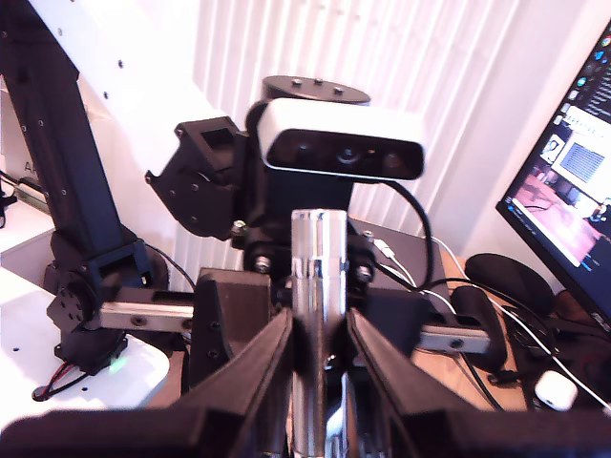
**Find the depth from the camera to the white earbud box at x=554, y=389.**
~59.8 cm

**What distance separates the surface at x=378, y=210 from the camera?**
~99.2 cm

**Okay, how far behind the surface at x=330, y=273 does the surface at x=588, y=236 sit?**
~54.1 cm

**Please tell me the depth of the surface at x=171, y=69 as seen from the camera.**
~30.6 cm

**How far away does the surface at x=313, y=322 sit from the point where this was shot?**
~11.3 cm

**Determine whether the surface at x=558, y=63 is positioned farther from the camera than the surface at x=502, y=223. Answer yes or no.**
no

